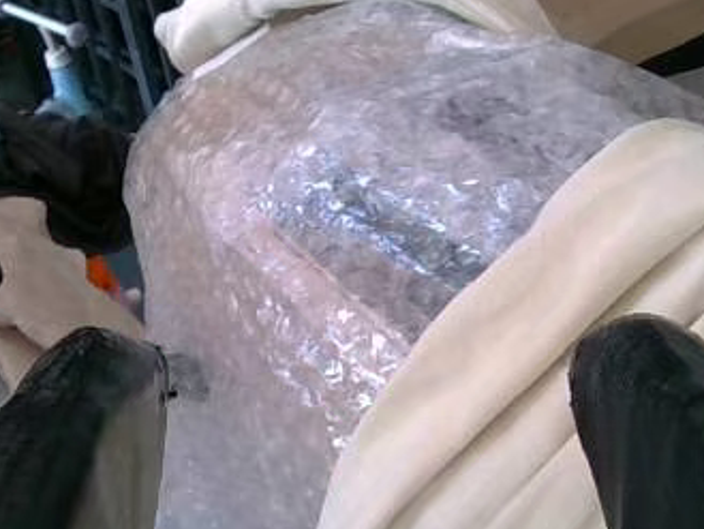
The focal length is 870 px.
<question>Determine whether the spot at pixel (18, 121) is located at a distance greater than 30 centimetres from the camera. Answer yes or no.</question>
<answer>yes</answer>
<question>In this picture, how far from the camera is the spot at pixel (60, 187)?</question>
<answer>68.3 centimetres</answer>
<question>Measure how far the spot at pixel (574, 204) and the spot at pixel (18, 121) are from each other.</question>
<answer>65.1 centimetres</answer>
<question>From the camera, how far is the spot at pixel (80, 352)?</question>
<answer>8.6 centimetres</answer>
